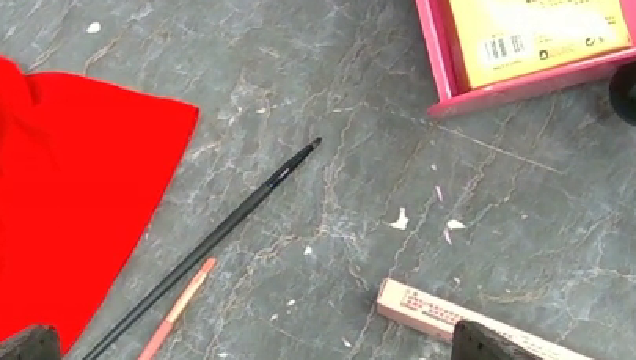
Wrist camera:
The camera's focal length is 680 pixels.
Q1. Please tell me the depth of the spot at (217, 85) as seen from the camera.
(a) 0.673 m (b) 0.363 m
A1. b

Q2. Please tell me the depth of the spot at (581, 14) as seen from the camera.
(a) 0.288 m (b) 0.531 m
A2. a

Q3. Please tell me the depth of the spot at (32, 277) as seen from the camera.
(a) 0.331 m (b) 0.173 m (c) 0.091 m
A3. a

